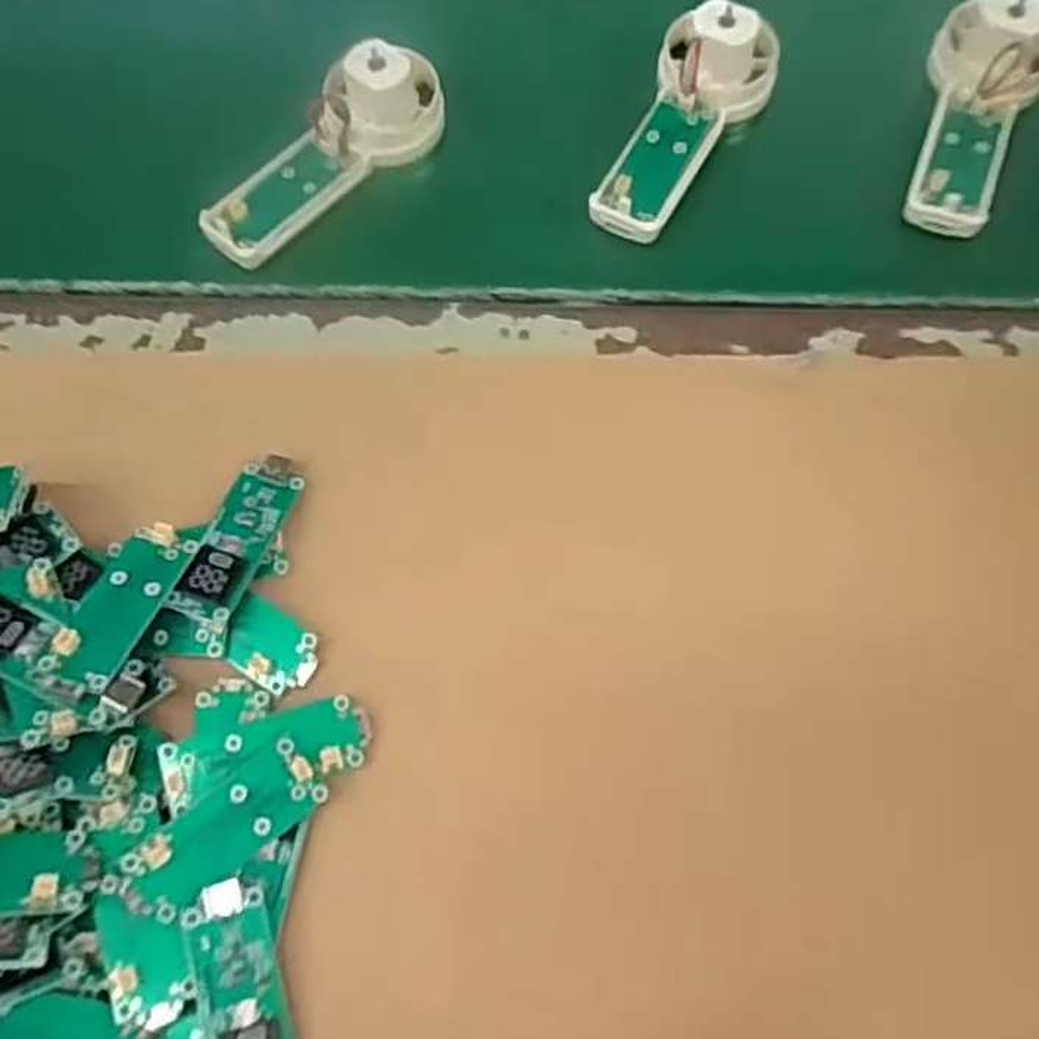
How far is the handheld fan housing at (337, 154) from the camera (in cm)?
31.9
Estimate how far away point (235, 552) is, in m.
0.265
